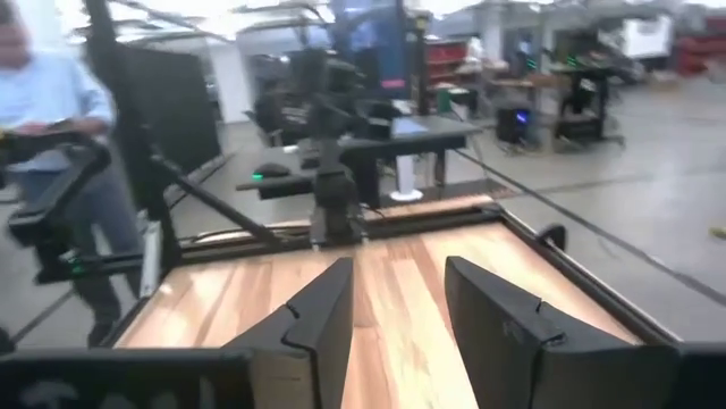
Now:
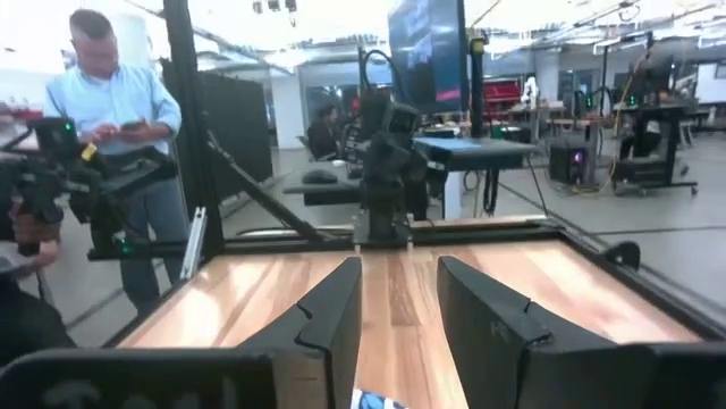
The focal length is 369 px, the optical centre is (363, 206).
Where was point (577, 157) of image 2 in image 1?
[521, 117]
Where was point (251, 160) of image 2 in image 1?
[196, 139]
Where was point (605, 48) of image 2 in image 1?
[542, 7]
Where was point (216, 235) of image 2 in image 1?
[172, 246]
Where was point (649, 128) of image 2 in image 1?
[583, 85]
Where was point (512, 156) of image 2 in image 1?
[455, 137]
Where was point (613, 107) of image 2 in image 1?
[551, 67]
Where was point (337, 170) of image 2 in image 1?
[289, 159]
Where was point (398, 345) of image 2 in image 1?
[360, 349]
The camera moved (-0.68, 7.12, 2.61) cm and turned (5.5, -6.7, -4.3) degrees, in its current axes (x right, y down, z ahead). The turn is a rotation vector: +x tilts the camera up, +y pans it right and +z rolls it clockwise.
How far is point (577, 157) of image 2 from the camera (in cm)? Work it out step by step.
Match in image 1: (521, 117)
Lens distortion: small
Corrected for the turn = (521, 117) rotated by (-5.5, 6.7, 4.3) degrees = (577, 164)
Shift in y = 164 - 157 = 7 px, too small to triangulate
Depth: about 450.7 cm
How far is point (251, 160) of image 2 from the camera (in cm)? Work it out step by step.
Match in image 1: (196, 139)
Lens distortion: small
Corrected for the turn = (196, 139) rotated by (-5.5, 6.7, 4.3) degrees = (251, 167)
Shift in y = 167 - 160 = 7 px, too small to triangulate
Depth: about 392.4 cm
